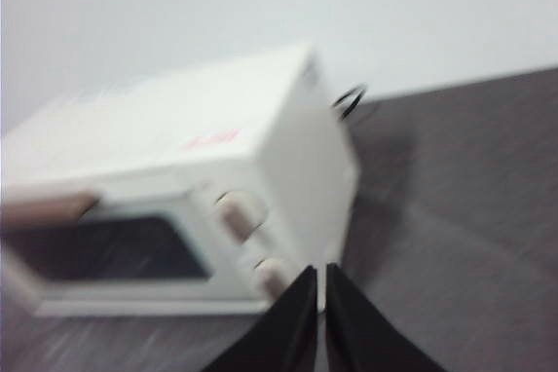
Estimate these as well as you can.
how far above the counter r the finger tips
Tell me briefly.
The drop is 0.244 m.
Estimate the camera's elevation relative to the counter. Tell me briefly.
The camera is at 0.334 m.
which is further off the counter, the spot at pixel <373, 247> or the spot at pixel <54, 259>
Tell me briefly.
It's the spot at pixel <54, 259>.
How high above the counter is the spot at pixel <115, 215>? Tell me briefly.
It's 0.158 m up.
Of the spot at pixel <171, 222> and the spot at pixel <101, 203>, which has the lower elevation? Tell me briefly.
It's the spot at pixel <171, 222>.
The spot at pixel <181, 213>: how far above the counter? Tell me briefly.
Its height is 0.155 m.
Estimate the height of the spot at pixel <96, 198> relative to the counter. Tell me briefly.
Its height is 0.182 m.
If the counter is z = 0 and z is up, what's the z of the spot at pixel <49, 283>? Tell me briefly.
It's 0.061 m up.
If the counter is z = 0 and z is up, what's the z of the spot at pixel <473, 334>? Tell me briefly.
It's 0.000 m up.
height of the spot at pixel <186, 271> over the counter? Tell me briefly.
It's 0.082 m up.
